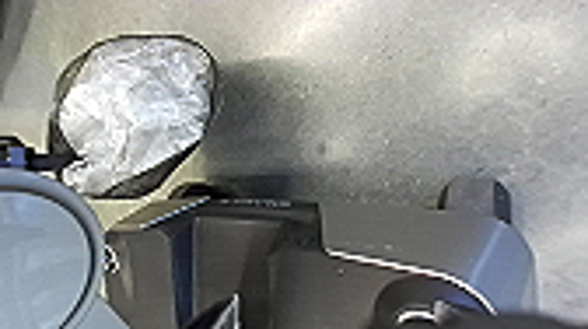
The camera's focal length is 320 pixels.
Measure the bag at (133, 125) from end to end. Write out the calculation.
Physical span ≈ 23.7 cm
Endpoints: (133, 36), (133, 197)
Span in the image = 197 - 36 = 161 px
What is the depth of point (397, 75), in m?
0.503
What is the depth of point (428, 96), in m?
0.482
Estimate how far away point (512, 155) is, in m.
0.436
